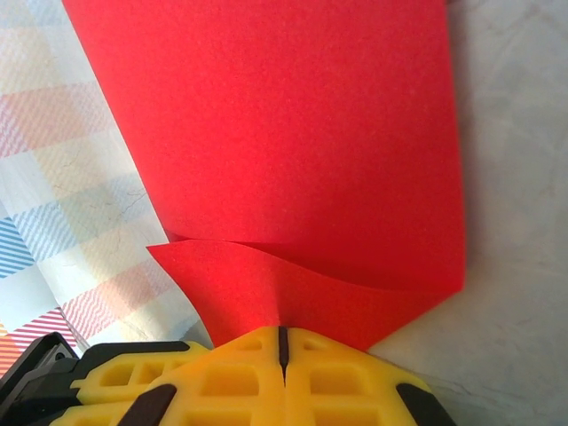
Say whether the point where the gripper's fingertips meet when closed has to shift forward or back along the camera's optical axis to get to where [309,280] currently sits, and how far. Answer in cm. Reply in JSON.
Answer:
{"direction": "back", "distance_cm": 1.8}

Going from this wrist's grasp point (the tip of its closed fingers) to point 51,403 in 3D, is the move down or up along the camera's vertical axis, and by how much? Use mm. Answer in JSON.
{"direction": "down", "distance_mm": 27}

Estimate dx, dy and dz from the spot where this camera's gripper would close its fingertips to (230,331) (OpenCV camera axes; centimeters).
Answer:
(-1.8, 0.4, 2.4)

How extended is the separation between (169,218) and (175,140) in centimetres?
3.5

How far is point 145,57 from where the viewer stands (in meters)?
0.076

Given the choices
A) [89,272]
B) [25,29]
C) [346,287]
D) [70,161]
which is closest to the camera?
[346,287]

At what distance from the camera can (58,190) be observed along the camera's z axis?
21.5cm

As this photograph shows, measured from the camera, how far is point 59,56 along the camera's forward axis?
4.86 inches

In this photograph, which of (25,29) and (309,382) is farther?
(25,29)

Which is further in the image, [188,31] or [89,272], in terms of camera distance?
[89,272]

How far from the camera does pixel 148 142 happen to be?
0.095 meters

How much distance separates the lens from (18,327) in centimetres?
56.0

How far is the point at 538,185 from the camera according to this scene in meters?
0.040

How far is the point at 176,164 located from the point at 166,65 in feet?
0.088

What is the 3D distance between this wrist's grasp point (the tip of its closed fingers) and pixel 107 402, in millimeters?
65

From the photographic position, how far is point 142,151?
0.330 feet

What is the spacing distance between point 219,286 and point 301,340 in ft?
0.116

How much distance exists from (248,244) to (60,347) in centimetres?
12.5

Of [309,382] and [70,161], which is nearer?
[309,382]

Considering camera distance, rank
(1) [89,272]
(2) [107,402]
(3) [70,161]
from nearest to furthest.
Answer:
(2) [107,402]
(3) [70,161]
(1) [89,272]

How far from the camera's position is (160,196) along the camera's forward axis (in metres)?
0.110

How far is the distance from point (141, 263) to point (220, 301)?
0.066 m

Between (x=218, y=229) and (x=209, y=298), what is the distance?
1.27 inches

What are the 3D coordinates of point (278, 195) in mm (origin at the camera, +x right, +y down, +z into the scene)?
(0, -4, 71)

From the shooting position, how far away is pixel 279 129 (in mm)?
62

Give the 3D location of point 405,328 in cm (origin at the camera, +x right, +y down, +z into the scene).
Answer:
(2.3, 2.1, 6.5)

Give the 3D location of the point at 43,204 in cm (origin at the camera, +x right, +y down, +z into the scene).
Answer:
(-18.8, -0.8, 27.4)
